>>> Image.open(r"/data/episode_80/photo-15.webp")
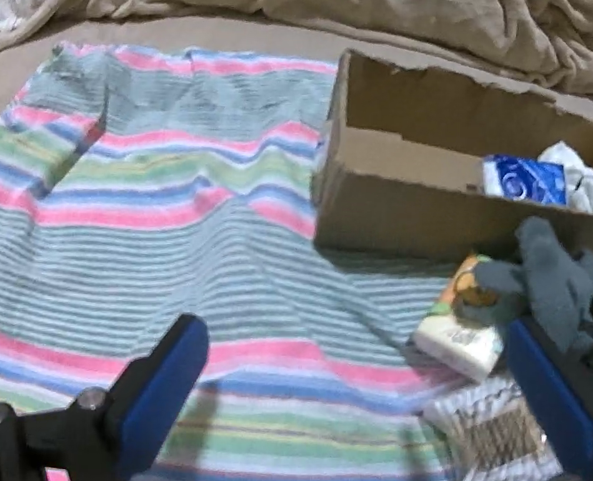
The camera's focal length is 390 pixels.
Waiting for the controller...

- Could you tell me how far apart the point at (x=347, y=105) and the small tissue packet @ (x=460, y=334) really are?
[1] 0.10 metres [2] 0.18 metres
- 2
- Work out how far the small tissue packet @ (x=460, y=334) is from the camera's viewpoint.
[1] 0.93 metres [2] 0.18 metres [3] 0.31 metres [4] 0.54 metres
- 2
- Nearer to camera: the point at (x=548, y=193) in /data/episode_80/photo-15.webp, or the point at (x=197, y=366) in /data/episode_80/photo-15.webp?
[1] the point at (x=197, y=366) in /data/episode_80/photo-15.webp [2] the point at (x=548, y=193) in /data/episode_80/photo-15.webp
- 1
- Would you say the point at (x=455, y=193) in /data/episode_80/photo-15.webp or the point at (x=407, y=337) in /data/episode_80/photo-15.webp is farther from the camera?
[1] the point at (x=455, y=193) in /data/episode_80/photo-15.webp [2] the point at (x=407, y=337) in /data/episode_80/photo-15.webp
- 2
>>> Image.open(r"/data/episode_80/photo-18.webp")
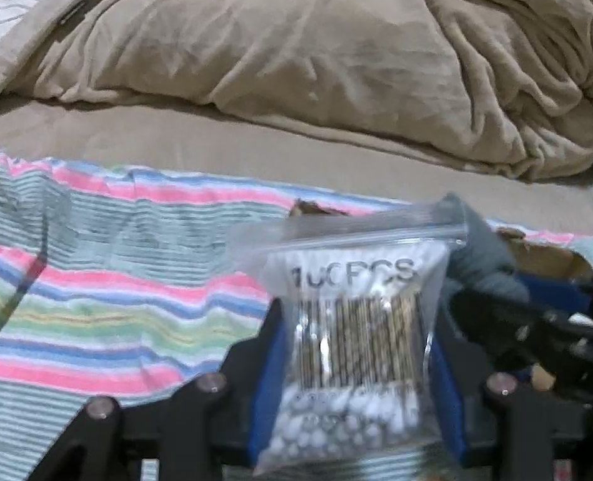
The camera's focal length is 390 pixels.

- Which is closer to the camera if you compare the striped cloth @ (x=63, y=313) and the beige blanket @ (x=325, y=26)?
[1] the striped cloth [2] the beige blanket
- 1
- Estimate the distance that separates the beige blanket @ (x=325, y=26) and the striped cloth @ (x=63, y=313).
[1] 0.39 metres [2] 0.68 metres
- 1
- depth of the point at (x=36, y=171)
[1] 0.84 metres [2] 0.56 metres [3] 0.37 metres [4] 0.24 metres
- 4
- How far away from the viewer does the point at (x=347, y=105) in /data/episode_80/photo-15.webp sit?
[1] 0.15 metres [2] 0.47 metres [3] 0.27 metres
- 3
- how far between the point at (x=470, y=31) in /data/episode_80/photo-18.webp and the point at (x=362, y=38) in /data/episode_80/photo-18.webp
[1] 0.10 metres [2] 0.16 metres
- 2
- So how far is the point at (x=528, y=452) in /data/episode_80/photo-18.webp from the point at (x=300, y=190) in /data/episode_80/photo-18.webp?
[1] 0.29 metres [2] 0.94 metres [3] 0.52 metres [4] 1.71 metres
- 1
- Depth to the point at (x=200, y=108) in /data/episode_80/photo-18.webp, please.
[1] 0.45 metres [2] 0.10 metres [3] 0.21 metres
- 1
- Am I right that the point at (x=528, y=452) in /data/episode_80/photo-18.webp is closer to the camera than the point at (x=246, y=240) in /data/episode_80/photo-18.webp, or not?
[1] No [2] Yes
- 2
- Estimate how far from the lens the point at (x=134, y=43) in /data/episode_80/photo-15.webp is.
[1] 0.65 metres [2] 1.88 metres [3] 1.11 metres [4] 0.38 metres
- 4
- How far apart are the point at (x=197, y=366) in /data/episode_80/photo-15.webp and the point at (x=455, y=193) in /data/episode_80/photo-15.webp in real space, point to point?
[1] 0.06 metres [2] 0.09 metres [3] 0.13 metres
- 3
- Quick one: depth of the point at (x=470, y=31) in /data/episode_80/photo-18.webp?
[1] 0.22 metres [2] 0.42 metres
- 2
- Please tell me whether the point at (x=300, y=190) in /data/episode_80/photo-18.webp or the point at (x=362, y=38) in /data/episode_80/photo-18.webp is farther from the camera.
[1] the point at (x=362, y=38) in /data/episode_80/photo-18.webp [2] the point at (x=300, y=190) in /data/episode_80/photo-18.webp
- 1
